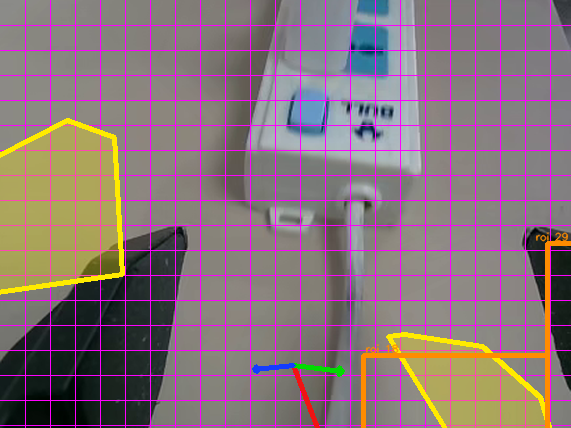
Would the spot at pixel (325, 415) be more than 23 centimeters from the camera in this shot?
nope

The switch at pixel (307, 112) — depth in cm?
16.6

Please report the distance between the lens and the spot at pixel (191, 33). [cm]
24.0

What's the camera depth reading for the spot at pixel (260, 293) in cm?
16.0

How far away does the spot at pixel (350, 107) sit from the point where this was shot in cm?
17.6

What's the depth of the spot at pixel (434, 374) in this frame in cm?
14.7

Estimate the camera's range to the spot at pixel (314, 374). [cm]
14.5

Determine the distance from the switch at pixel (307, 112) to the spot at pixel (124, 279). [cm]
10.6

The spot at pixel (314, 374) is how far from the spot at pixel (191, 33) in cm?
16.8

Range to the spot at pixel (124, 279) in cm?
7.3

